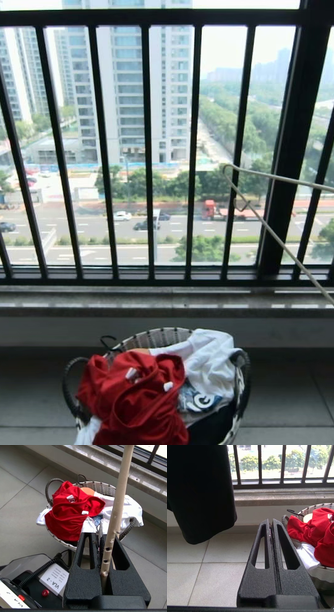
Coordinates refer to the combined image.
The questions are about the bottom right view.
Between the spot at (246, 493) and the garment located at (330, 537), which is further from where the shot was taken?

That's the spot at (246, 493).

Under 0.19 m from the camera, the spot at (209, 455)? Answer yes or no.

No

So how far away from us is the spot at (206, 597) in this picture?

The depth is 76.0 cm.

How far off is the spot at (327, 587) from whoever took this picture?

Somewhere near 59.0 cm.

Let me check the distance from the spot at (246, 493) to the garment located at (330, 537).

approx 60.6 cm

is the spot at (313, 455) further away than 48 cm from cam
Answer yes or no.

Yes

